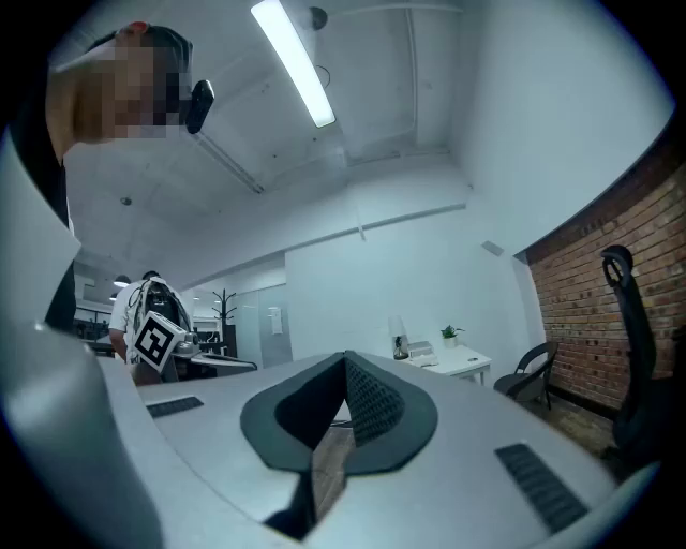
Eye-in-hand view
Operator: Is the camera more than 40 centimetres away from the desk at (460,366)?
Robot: yes
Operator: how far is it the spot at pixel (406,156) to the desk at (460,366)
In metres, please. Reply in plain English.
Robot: From the spot at pixel (406,156) to the desk at (460,366) it is 2.424 metres.
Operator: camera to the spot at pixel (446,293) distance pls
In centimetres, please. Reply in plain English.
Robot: Relative to the camera, the spot at pixel (446,293) sits at a depth of 142.9 centimetres.
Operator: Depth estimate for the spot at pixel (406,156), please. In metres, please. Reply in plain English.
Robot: From where the picture was taken, the spot at pixel (406,156) is about 1.859 metres away.
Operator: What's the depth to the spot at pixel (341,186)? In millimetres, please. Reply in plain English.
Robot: The z-distance from the camera to the spot at pixel (341,186) is 2014 millimetres.
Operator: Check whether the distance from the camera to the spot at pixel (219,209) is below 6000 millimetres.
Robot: yes
